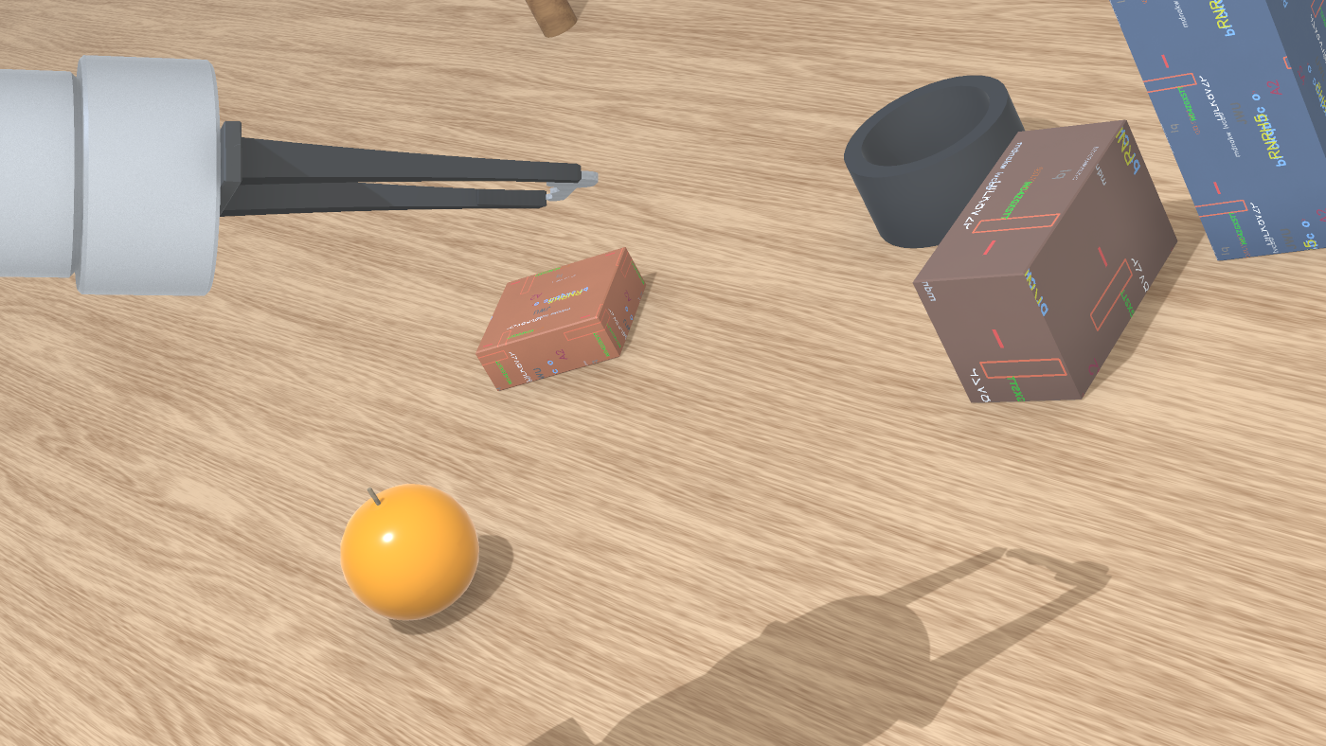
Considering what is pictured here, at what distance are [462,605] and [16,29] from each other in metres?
1.51

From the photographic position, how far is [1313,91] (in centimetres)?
116.8

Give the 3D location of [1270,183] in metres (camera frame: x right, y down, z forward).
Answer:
(0.287, -0.090, 1.196)

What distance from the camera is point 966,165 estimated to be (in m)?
1.35

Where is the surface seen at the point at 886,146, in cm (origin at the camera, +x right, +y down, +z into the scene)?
(12.6, -12.8, 142.7)

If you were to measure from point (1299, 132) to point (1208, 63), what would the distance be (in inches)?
2.08

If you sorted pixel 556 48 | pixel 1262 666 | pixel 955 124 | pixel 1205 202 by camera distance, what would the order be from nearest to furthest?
1. pixel 1262 666
2. pixel 1205 202
3. pixel 955 124
4. pixel 556 48

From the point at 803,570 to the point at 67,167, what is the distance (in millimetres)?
450

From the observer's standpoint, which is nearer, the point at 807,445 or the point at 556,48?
the point at 807,445

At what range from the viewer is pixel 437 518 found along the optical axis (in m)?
1.27

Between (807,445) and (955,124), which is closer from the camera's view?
(807,445)

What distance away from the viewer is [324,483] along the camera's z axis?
1.48 metres

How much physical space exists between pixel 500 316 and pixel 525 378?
0.04 m

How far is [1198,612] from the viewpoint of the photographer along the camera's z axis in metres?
1.03

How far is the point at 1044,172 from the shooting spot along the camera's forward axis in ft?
4.03

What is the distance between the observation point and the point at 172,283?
89.3 centimetres

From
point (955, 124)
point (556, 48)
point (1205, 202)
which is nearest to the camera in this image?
point (1205, 202)

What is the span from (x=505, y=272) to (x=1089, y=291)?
50.0 cm

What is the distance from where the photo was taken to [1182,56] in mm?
1171

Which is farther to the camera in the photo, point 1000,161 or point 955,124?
point 955,124

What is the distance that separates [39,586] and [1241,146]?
2.541 feet

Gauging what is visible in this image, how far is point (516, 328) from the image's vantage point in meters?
1.46

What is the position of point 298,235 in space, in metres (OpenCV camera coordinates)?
(-0.260, -0.098, 1.809)
